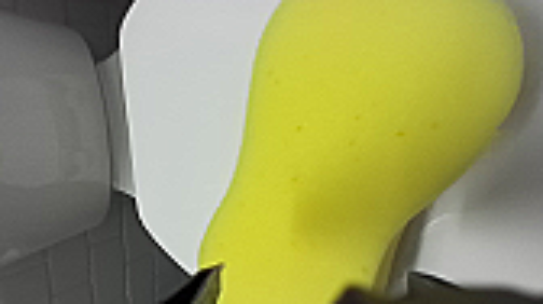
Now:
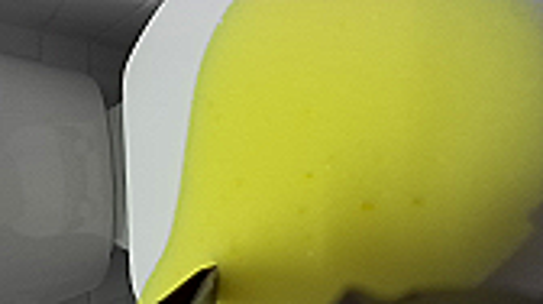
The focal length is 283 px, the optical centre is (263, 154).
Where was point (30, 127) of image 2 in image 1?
[21, 79]
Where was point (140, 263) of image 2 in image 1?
[145, 202]
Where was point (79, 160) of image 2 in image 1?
[71, 111]
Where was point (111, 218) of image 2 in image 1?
[105, 166]
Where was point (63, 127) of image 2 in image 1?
[53, 79]
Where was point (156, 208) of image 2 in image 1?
[159, 155]
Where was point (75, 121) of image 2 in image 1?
[64, 73]
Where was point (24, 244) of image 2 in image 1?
[28, 189]
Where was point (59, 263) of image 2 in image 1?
[61, 206]
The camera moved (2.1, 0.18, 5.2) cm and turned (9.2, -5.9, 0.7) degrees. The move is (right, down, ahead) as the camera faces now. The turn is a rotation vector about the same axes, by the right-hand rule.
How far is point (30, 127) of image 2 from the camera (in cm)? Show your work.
Same point in image 1: (21, 79)
Lens distortion: small
Without the rotation = (21, 79) rotated by (-9.2, 5.9, -0.7) degrees = (72, 132)
Disparity in x = 72 − 30 = 42 px
Pixels from centre = 72 − 263 = -191 px
Depth = (focal length × move right − pixels from centre × move ahead) ÷ disparity = (283 × 2.1 − (-191) × 5.2) ÷ 42 = (594.3 − (-993.2)) ÷ 42 = 1587.5 ÷ 42 = 37.8 cm
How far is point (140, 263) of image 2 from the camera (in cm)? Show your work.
Same point in image 1: (145, 202)
Lens distortion: small
Without the rotation = (145, 202) rotated by (-9.2, 5.9, -0.7) degrees = (175, 249)
Disparity in x = 175 − 140 = 35 px
Pixels from centre = 175 − 263 = -88 px
Depth = (focal length × move right − pixels from centre × move ahead) ÷ disparity = (283 × 2.1 − (-88) × 5.2) ÷ 35 = (594.3 − (-457.6)) ÷ 35 = 1051.9 ÷ 35 = 30.1 cm
